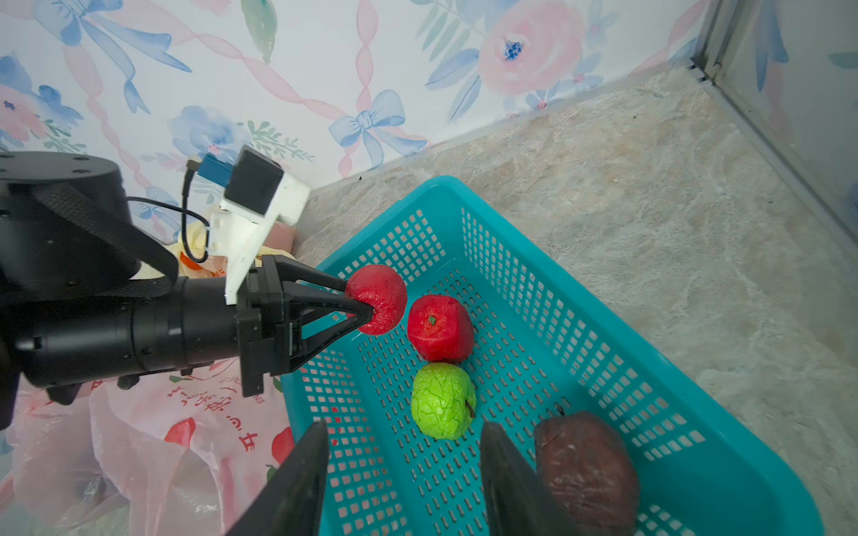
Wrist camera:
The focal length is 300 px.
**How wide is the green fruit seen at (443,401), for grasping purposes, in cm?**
Approximately 6.5 centimetres.

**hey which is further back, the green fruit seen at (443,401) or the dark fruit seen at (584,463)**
It would be the green fruit.

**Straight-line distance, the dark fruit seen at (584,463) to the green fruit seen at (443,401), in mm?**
About 115 millimetres.

